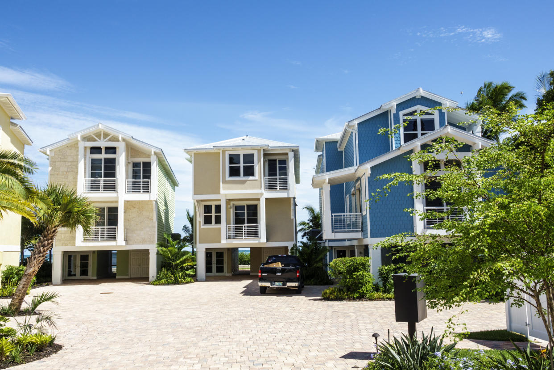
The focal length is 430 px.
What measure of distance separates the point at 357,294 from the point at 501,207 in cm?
1201

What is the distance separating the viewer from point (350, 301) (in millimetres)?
16797

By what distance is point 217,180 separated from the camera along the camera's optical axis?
26.8 m

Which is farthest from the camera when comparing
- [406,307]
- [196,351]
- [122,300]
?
[122,300]

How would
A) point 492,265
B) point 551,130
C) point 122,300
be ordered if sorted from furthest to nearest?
point 122,300
point 551,130
point 492,265

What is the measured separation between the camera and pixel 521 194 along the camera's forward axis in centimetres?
582

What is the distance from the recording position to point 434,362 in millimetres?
6699

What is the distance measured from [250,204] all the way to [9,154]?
1649cm

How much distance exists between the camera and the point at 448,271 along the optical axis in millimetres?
5965

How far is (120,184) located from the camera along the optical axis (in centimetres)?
2539

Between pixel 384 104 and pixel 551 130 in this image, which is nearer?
pixel 551 130

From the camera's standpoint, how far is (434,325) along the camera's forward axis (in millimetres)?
11953

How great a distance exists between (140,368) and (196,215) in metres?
19.4

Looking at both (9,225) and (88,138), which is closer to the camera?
(9,225)

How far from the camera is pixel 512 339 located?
33.1 feet

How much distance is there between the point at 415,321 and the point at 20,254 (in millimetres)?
35188

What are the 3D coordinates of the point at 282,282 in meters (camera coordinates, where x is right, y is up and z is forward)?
(0.24, -4.26, 18.97)

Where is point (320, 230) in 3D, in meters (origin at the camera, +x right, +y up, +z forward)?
(3.76, -3.95, 37.88)

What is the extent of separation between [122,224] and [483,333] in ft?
66.1

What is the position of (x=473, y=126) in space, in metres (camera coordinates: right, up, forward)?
(10.78, 3.19, 23.81)

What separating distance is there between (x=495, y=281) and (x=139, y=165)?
25081 millimetres

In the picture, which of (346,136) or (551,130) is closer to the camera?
(551,130)

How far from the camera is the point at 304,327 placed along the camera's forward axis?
11.7 metres
